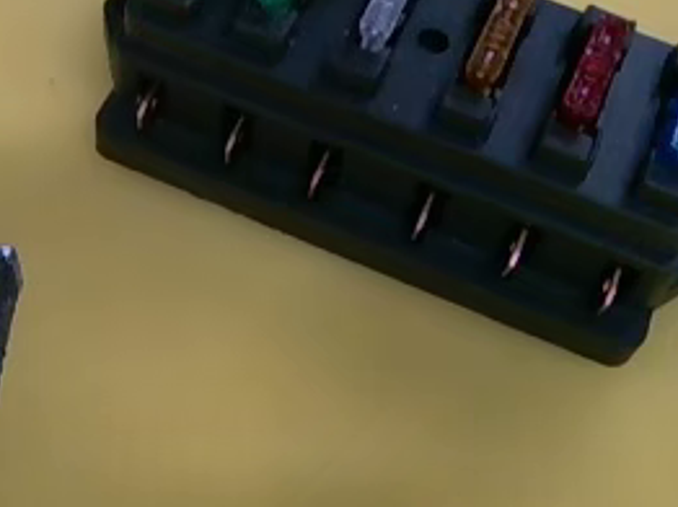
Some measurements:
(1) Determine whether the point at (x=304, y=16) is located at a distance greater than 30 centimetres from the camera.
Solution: no
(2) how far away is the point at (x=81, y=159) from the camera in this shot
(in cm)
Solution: roughly 17 centimetres
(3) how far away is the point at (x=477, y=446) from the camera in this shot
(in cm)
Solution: roughly 15 centimetres
